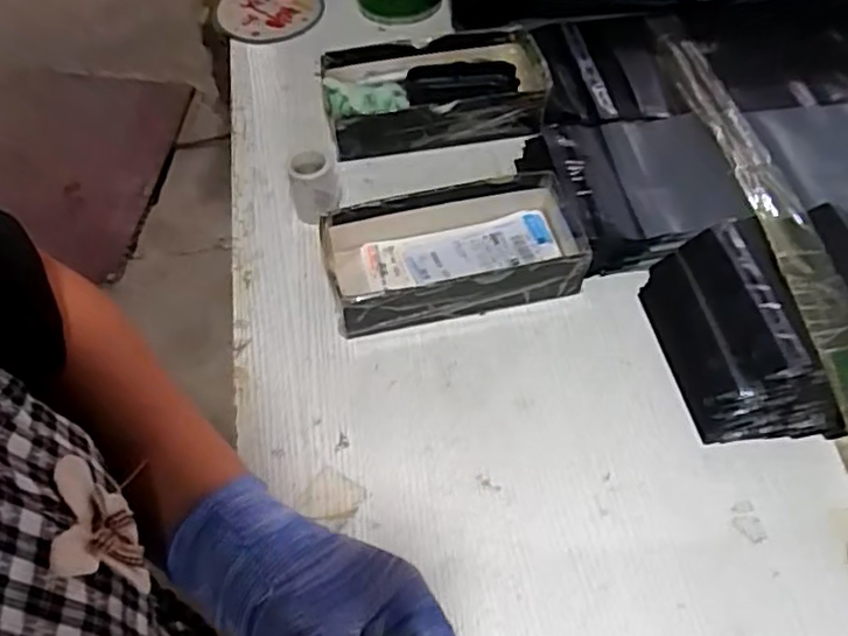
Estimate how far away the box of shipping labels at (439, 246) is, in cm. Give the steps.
Opposite edges: (327, 278), (582, 228)
Physical size: about 23.1 cm
Size in pixels = sqrt((582 - 327)^2 + (278 - 228)^2) = 260 px
Focal length: about 710 px
Depth = focal length * physical size / size in pixels = 710 * 23.1 / 260 = 63.1 cm
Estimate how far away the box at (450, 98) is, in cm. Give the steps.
Opposite edges: (324, 109), (550, 77)
Physical size: about 24.1 cm
Size in pixels = sqrt((550 - 324)^2 + (109 - 77)^2) = 228 px
Depth = focal length * physical size / size in pixels = 710 * 24.1 / 228 = 75.0 cm
